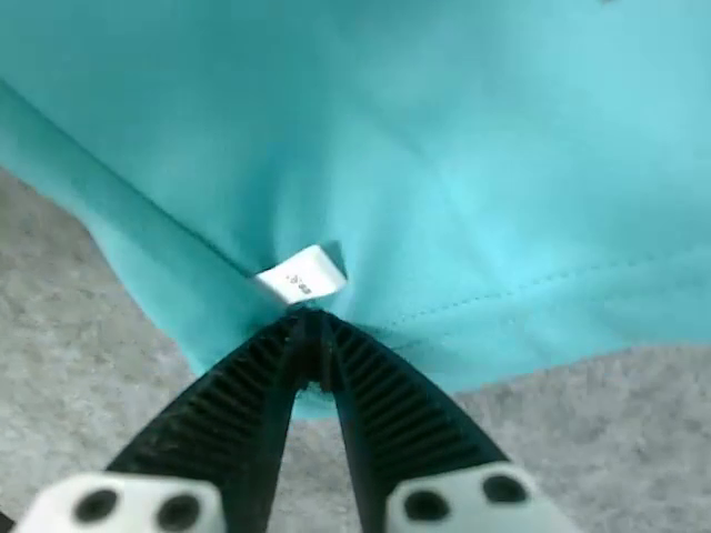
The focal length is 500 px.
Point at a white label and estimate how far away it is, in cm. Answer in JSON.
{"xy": [302, 274], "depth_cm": 12.4}
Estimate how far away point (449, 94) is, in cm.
10.6
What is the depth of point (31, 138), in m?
0.111
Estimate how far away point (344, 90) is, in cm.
10.7
